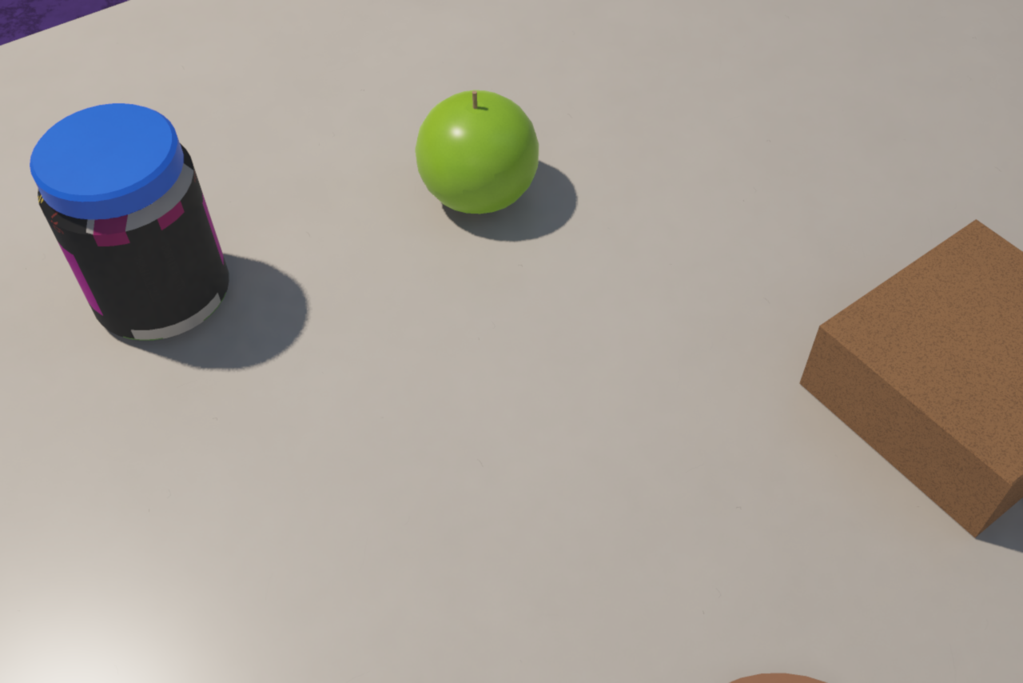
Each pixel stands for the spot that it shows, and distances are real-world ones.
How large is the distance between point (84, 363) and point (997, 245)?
17.96 inches

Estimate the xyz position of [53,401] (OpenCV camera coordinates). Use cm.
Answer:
(-22.5, 3.0, 52.2)

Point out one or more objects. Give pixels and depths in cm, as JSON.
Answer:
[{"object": "jar", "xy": [130, 220], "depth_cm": 47.8}]

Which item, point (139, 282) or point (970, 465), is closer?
point (970, 465)

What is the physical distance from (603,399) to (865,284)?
0.161 meters

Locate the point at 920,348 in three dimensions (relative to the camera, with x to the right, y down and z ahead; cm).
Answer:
(18.4, 0.3, 47.7)

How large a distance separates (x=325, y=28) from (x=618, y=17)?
0.641 ft

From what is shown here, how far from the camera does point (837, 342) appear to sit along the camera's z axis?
1.583 feet

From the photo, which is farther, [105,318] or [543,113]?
[543,113]

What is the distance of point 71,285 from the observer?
0.568 metres

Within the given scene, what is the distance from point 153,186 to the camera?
0.475 meters

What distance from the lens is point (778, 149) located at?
0.629m

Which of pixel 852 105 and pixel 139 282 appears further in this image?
pixel 852 105

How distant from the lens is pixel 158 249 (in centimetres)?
49.4

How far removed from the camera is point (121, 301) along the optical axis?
1.685ft

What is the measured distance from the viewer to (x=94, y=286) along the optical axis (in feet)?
1.670

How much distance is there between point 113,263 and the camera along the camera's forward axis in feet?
1.613

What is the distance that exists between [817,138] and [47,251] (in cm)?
44.6
